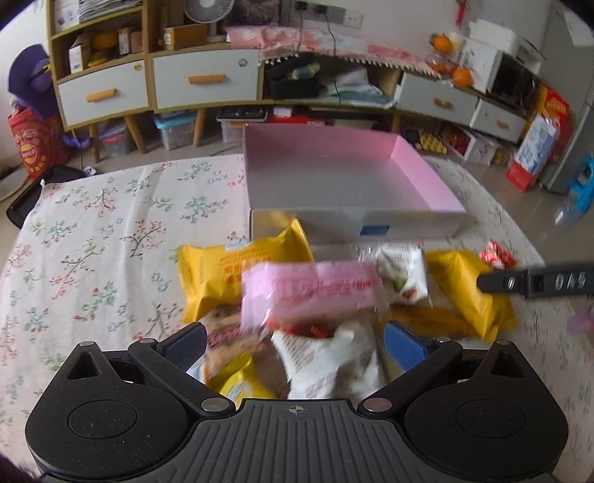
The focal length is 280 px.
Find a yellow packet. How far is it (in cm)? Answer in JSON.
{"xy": [209, 272], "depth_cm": 19.8}
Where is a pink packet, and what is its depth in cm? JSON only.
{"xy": [283, 295], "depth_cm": 16.0}
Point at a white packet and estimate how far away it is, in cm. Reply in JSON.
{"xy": [399, 263], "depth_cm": 21.5}
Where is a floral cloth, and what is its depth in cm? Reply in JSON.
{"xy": [91, 269], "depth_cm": 22.6}
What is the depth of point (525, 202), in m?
1.141
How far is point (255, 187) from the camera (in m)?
0.322
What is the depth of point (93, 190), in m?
0.298
